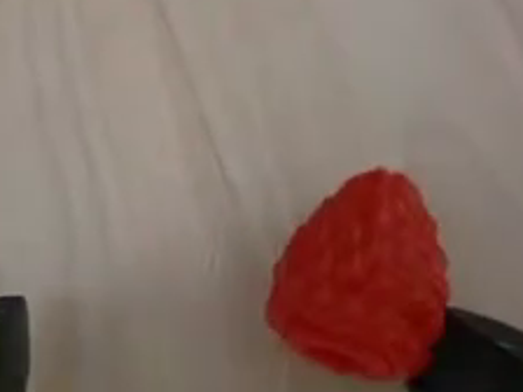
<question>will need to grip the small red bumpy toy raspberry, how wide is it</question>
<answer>approximately 21 mm</answer>
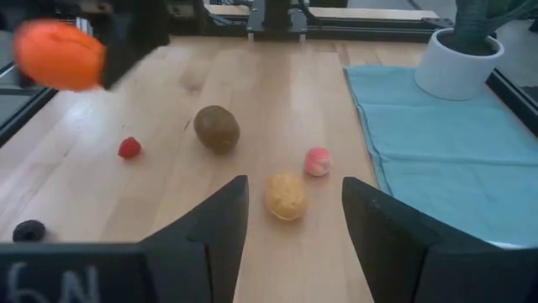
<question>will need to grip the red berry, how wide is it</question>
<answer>approximately 27 mm</answer>
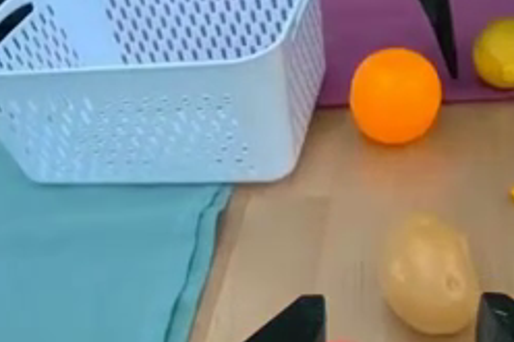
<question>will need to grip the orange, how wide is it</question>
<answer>approximately 52 mm</answer>
